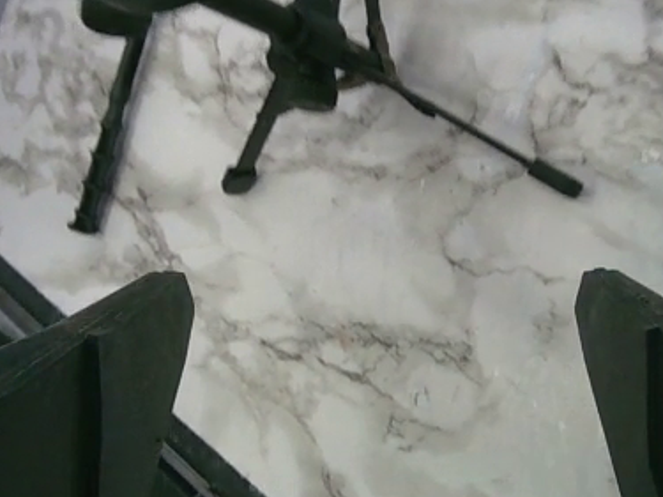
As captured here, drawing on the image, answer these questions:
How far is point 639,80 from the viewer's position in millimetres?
252

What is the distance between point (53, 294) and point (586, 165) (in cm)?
39.0

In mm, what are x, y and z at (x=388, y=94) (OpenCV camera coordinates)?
(28, -75, 332)

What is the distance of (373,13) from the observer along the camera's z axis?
1.017 feet

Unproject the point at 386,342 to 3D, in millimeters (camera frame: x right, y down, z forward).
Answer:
(26, 42, 320)

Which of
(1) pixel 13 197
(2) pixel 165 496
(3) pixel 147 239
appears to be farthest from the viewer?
(1) pixel 13 197

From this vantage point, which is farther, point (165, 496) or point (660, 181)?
point (165, 496)

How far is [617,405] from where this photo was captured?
0.121 m

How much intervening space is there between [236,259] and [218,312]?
31 millimetres

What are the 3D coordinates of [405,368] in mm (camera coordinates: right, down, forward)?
(33, 53, 311)

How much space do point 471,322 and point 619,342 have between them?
0.571ft

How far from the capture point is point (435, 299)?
30.4 cm

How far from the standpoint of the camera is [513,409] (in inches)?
10.85

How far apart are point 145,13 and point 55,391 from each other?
7.7 cm

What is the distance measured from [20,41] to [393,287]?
43.9 cm

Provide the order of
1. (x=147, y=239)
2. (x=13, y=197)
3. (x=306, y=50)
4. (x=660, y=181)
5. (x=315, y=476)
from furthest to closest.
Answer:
(x=13, y=197) → (x=147, y=239) → (x=315, y=476) → (x=306, y=50) → (x=660, y=181)

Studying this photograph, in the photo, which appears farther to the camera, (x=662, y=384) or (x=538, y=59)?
(x=538, y=59)

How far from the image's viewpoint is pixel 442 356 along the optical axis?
29.9 cm

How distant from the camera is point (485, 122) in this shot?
29.6 centimetres

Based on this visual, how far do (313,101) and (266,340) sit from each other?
0.138m

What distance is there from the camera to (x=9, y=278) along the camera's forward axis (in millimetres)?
561

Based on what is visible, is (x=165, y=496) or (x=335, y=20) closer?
(x=335, y=20)

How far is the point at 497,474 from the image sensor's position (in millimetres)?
278
